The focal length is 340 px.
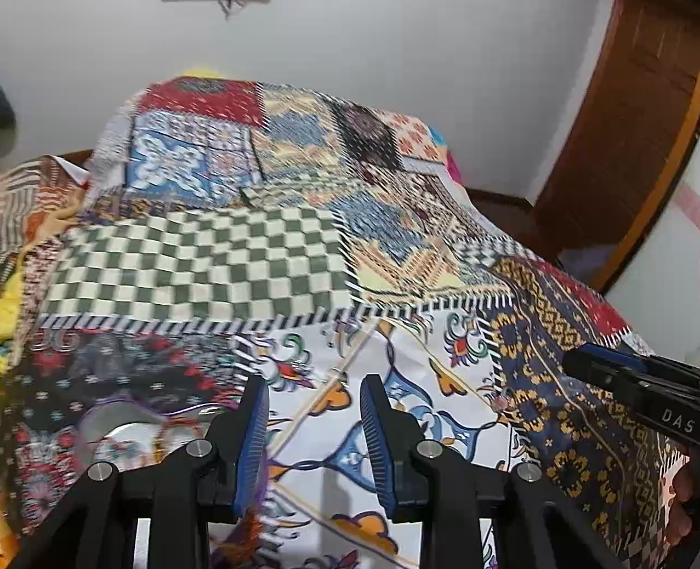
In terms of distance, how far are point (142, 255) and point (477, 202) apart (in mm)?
2144

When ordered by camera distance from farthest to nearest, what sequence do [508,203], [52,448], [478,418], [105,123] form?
[508,203]
[105,123]
[478,418]
[52,448]

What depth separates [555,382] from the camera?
0.858 ft

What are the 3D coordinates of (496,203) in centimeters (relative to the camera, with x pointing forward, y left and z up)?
(213.2, -101.8, 56.0)

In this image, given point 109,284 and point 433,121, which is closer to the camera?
point 109,284

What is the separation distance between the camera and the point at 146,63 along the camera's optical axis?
924 millimetres

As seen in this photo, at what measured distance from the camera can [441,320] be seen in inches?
10.14

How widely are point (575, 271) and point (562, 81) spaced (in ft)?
3.949

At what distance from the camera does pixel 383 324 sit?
0.239 m

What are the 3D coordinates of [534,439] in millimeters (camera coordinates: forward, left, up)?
(227, -156, -124)

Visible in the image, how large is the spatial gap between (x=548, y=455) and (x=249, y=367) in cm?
24.6

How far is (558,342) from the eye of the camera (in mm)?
284

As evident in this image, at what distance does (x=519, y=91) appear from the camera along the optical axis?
152.5 cm

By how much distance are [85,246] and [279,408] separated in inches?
8.08

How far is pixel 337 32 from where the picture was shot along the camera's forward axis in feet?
3.624

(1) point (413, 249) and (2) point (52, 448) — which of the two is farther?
(1) point (413, 249)

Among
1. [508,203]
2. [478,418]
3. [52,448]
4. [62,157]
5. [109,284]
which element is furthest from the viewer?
[508,203]

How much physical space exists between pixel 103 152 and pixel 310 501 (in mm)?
550

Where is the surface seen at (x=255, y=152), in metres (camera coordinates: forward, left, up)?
(0.529, 0.156, 0.227)

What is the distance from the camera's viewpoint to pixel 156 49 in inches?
35.46

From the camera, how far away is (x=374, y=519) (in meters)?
0.156

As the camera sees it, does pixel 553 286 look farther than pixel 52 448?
Yes

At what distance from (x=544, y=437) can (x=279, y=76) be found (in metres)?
1.450
